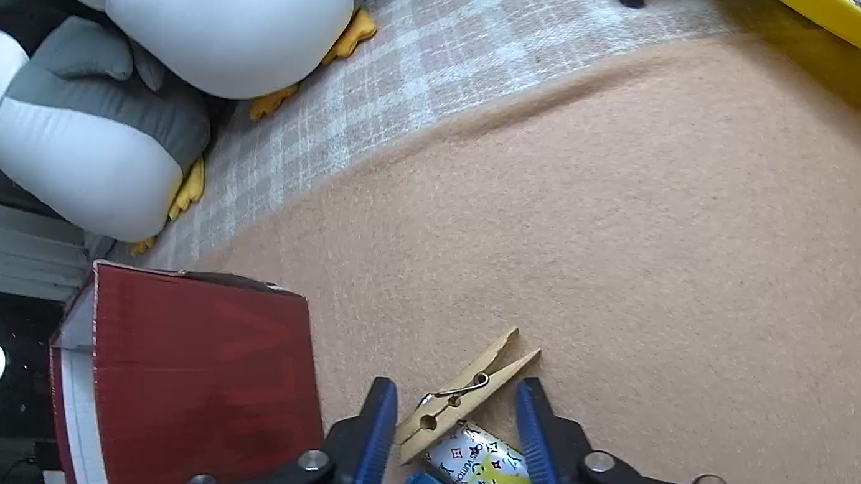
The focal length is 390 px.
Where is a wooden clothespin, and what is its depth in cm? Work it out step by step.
Pixel: (441, 408)
Edge pixels: (449, 380), (474, 410)
Size in the image = √((474 - 449)² + (410 - 380)²) = 39 px
Actual size ≈ 1.3 cm
Depth = focal length · actual size / size in the image = 390 · 1.3 / 39 = 13.0 cm
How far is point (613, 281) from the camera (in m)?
0.121
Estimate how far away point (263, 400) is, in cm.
13.5
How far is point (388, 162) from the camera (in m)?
0.165
